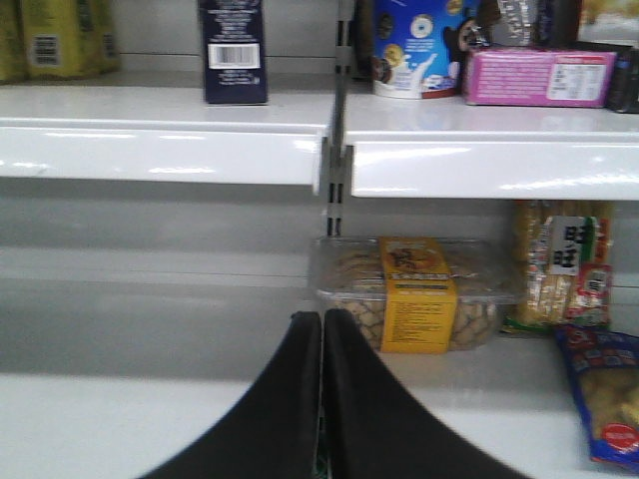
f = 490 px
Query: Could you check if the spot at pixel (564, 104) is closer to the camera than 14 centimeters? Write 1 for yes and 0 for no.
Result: 0
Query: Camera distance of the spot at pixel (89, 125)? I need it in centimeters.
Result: 28.5 centimeters
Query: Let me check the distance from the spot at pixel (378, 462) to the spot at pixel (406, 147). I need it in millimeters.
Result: 204 millimeters
